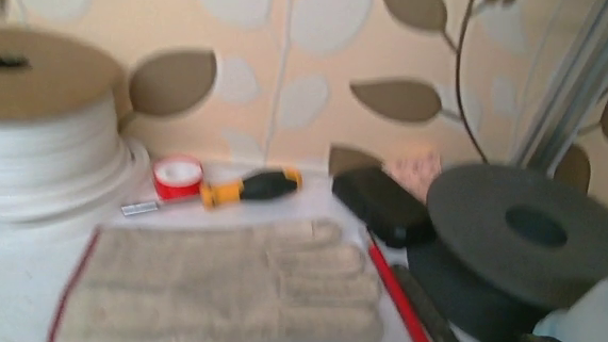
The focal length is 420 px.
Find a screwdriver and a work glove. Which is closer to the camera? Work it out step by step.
Screwdriver: pixel (269, 183), depth ≈ 43.3 cm
Work glove: pixel (236, 287), depth ≈ 33.1 cm
Compare the depths: 33.1 < 43.3
Closer to the camera: work glove
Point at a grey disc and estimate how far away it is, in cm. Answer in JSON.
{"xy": [535, 237], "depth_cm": 37.7}
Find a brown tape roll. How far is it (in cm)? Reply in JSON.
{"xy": [26, 74], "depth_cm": 35.1}
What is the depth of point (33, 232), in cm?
36.0
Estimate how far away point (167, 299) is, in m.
0.315
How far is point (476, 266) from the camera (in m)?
0.317
